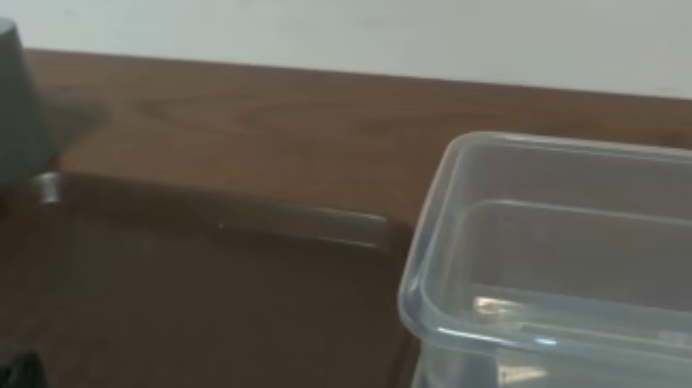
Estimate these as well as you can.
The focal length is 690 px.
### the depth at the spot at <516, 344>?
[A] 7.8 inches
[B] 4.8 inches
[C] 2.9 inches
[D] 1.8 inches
[A] 7.8 inches

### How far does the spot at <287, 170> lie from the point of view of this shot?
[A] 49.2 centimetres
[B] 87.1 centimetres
[A] 49.2 centimetres

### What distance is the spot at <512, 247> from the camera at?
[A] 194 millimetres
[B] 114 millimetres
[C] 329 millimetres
[C] 329 millimetres

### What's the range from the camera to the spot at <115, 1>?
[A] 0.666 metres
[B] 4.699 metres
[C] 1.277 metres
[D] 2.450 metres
[A] 0.666 metres

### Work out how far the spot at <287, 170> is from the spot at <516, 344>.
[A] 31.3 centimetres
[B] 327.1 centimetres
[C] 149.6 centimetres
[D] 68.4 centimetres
[A] 31.3 centimetres

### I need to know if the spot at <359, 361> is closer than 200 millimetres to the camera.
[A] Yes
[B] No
[B] No

